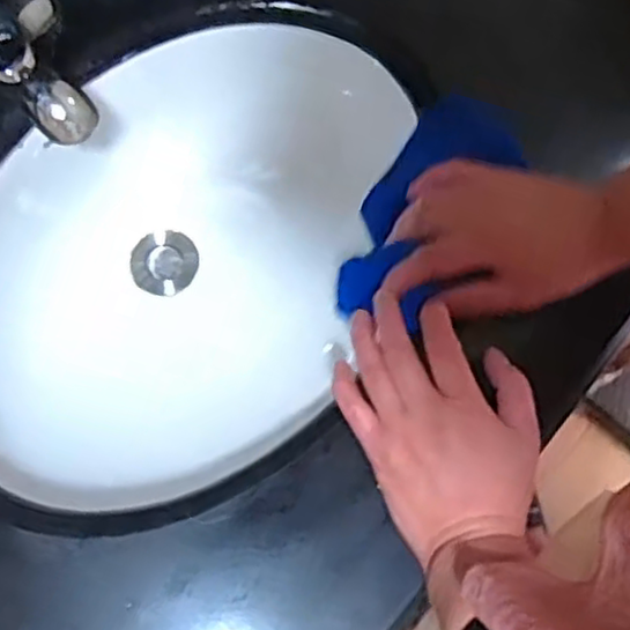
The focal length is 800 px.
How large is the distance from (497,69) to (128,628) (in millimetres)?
476

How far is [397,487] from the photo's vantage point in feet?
1.60

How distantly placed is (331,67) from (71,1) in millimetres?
225

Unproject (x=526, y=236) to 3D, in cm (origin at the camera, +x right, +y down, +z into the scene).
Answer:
(13.6, -5.1, 51.6)

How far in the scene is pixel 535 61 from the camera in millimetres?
621

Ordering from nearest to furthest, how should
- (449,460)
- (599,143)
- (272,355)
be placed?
(449,460) < (599,143) < (272,355)

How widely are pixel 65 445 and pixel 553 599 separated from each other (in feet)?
1.28

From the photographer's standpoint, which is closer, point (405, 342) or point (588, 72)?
point (405, 342)

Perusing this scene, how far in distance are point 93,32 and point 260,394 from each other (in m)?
0.32

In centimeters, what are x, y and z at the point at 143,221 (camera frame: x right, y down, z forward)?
(-15.6, -8.5, 71.6)

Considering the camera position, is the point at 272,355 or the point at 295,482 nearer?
the point at 295,482

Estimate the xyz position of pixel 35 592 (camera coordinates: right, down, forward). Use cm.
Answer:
(-17.3, 17.1, 49.3)

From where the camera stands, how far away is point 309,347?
0.69 m

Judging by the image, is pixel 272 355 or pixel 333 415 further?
pixel 272 355

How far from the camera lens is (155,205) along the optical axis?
0.72 m

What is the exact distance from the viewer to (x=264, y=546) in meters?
0.51

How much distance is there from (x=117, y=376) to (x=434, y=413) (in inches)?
12.16

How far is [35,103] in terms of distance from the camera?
1.668ft

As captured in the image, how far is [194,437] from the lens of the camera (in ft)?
2.17

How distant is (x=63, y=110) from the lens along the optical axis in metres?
0.51

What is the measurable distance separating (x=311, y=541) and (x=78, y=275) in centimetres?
32.5

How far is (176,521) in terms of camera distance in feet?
1.66

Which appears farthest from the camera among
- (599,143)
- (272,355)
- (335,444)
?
(272,355)
